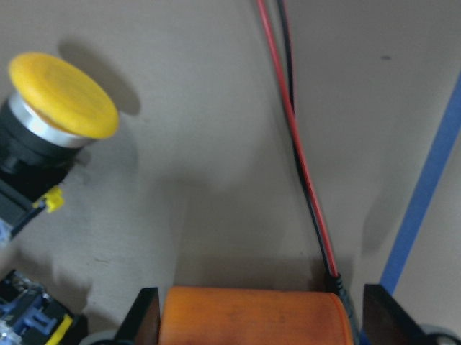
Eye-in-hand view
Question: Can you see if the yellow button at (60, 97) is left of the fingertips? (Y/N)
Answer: Y.

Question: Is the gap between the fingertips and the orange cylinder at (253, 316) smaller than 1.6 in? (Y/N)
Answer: Y.

